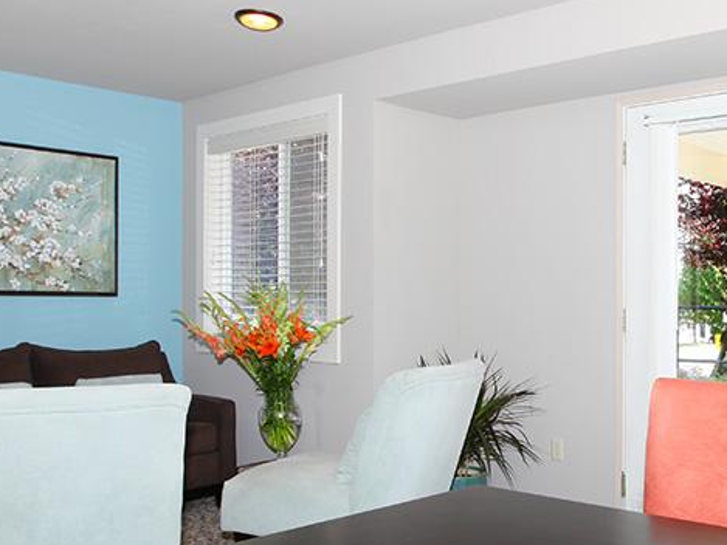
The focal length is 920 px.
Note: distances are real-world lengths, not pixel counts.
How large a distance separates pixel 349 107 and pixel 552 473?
217 centimetres

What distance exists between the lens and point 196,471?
5.19 metres

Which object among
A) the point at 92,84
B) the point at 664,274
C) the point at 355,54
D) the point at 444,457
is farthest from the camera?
the point at 92,84

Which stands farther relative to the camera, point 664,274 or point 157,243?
point 157,243

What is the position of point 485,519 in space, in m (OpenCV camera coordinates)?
(0.23, 0.46, 1.69)

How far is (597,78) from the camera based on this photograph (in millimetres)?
4027

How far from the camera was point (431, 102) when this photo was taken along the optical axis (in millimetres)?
4766

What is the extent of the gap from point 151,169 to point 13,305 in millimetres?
1146

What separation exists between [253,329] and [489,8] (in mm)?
1650

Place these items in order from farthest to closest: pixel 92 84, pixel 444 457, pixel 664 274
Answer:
pixel 92 84, pixel 664 274, pixel 444 457

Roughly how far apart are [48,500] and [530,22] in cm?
258

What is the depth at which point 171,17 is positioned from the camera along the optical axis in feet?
14.4

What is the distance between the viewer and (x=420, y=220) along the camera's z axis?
5048 millimetres

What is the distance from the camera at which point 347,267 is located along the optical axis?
4.98 meters

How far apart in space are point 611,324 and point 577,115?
3.51ft

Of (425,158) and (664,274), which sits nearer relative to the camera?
(664,274)

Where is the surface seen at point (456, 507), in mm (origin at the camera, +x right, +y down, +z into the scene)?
(187, 467, 1810)

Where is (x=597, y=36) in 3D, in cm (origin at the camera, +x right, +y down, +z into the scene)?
(95, -96, 364)

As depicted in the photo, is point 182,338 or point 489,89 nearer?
point 489,89

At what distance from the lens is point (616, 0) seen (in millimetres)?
3576

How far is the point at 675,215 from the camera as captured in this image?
4.13m

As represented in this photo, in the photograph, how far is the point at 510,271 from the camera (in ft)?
15.9

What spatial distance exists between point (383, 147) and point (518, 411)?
153cm
